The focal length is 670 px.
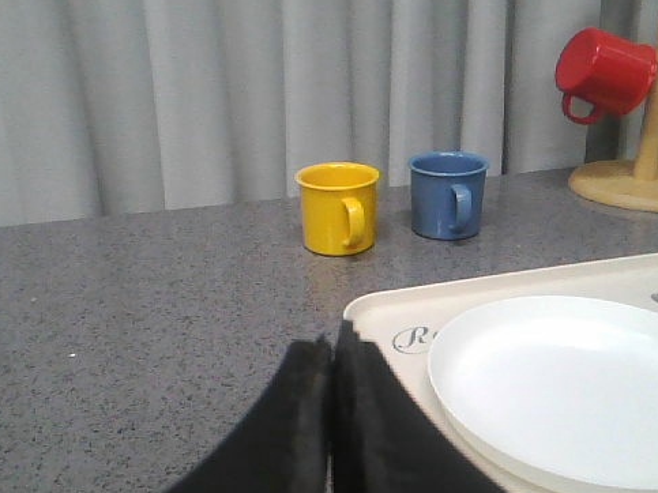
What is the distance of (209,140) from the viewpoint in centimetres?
73.3

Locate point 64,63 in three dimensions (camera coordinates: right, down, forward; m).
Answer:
(-0.262, -0.182, 0.669)

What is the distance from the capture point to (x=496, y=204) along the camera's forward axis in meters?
0.730

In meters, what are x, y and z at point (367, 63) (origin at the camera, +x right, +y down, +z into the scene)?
(0.043, -0.208, 0.757)

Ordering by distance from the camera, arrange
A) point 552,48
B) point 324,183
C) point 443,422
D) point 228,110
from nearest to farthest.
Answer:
point 443,422 < point 324,183 < point 228,110 < point 552,48

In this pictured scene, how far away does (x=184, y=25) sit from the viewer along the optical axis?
67.9 centimetres

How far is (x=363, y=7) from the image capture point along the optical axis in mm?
732

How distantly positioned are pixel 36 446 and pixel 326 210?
0.306m

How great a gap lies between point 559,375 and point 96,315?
344mm

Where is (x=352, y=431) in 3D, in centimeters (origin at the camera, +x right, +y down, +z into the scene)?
(0.3, 2.6, 9.4)

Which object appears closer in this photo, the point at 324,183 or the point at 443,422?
the point at 443,422

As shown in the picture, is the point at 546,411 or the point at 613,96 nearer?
the point at 546,411

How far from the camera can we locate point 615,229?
0.652 metres

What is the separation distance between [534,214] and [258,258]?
29.6 centimetres

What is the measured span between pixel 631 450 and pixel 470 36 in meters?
0.531

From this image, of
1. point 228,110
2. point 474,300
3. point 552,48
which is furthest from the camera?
point 552,48

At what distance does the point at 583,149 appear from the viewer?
0.841 m

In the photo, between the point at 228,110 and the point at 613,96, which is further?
the point at 228,110

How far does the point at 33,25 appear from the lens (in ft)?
2.118

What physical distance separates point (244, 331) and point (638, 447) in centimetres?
26.8

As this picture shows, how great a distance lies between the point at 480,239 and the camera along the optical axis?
0.642 meters

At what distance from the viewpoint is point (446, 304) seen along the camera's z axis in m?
0.518

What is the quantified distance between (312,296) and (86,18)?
374 mm
